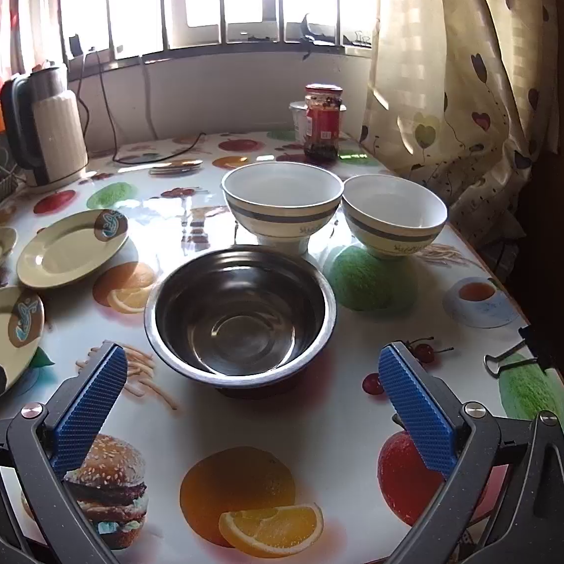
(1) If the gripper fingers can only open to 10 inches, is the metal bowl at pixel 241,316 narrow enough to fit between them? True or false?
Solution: True.
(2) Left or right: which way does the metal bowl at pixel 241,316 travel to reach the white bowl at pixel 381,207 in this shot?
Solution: Right.
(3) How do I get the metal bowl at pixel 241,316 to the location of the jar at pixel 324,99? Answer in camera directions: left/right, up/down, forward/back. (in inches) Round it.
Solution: 5 inches to the right, 12 inches up and 8 inches forward.
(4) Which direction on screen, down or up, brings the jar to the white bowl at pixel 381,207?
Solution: Down.
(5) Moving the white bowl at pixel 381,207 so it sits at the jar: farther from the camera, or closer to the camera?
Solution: Farther.
